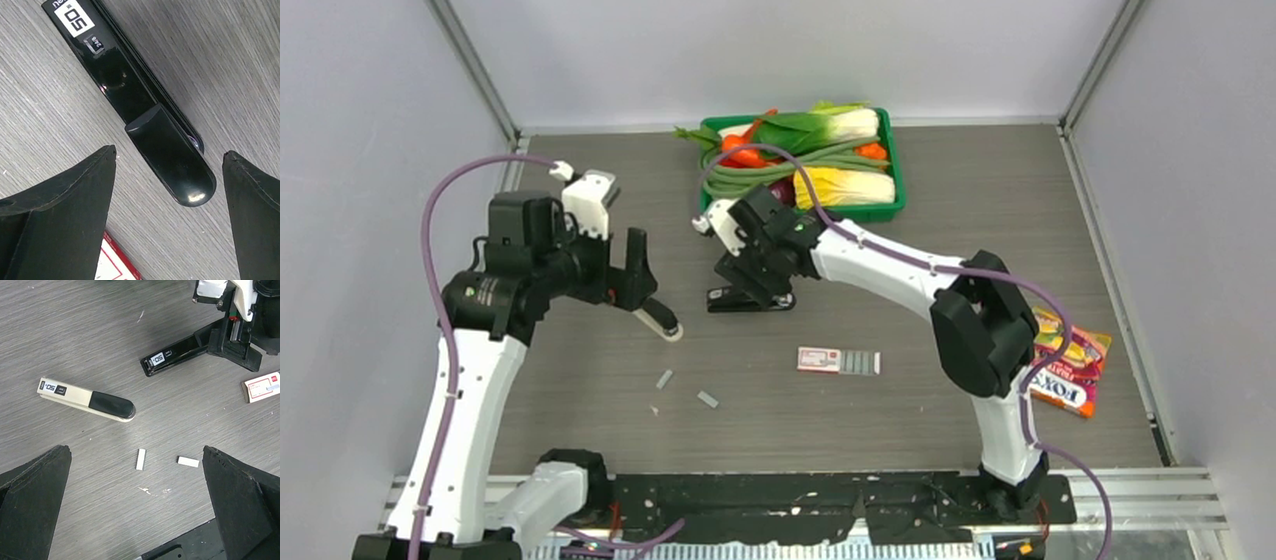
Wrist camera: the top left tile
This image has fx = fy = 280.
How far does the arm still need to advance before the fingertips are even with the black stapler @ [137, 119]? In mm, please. 17 mm
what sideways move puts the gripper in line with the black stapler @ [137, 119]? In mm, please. 17 mm to the left
